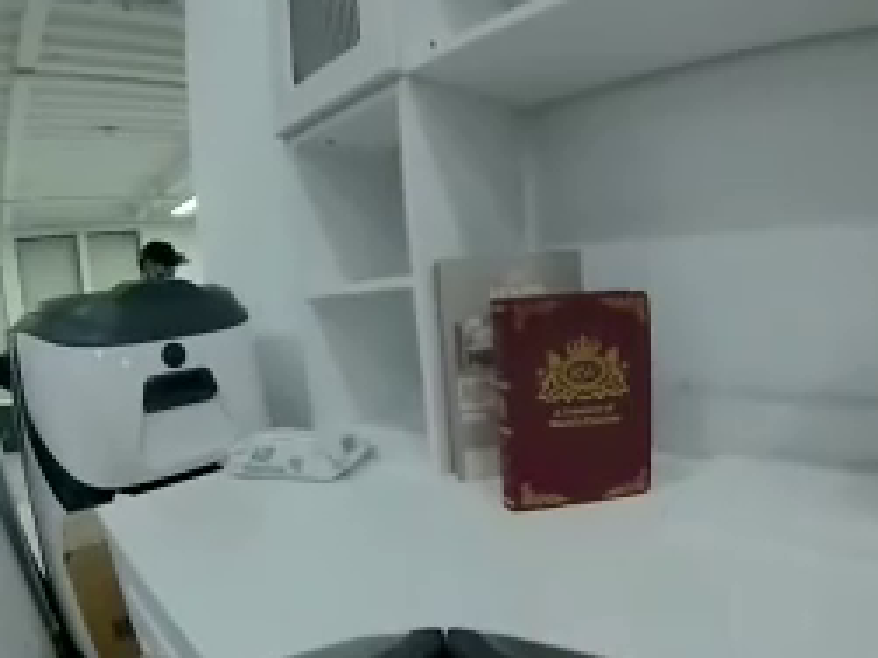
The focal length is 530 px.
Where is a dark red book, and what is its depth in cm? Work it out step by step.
Pixel: (568, 400)
Edge pixels: (497, 402), (648, 397)
Span in the image = √((648 − 497)² + (402 − 397)²) = 151 px
Actual span ≈ 16.2 cm
Depth = focal length × actual span / span in the image = 530 × 16.2 / 151 = 56.9 cm
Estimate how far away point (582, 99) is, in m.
0.698
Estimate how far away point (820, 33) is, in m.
0.456
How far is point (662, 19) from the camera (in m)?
0.462
